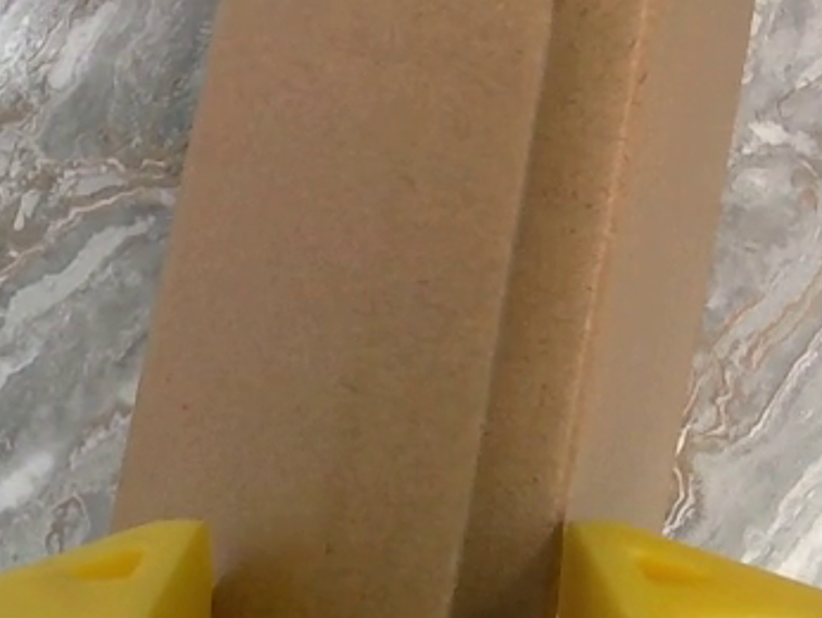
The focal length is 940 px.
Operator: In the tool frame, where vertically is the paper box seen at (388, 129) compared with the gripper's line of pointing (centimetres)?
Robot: 3.9 up
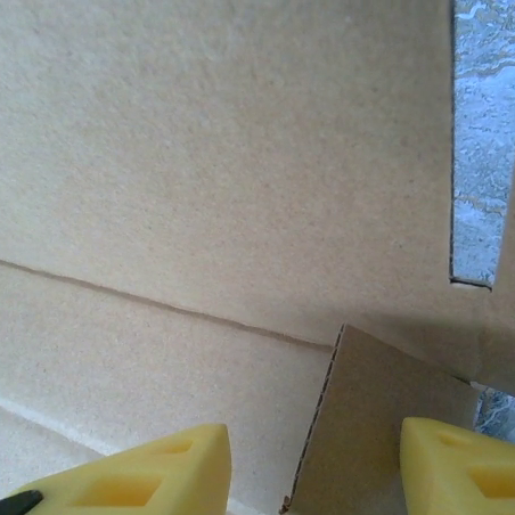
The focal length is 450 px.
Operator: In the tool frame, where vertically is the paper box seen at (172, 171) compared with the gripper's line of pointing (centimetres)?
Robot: 5.3 up
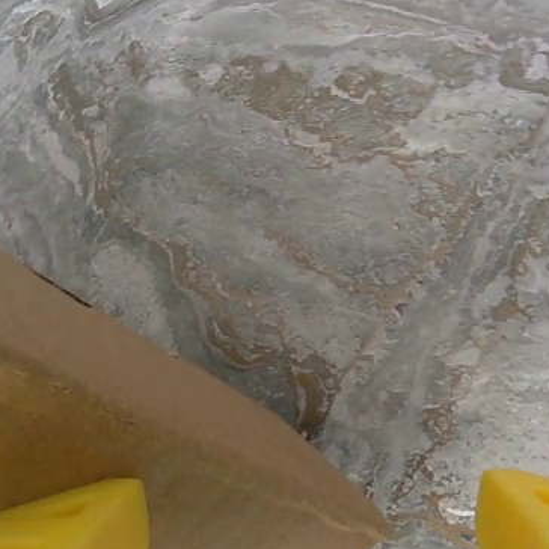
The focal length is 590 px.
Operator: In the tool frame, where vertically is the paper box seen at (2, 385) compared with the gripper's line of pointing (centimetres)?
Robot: 2.7 up
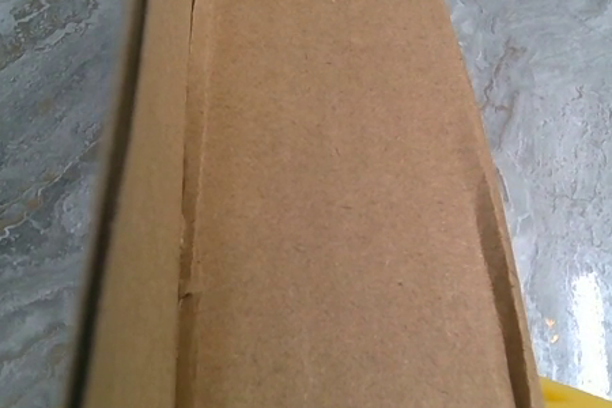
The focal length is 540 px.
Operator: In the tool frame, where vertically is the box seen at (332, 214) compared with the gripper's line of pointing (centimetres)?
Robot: 3.9 up
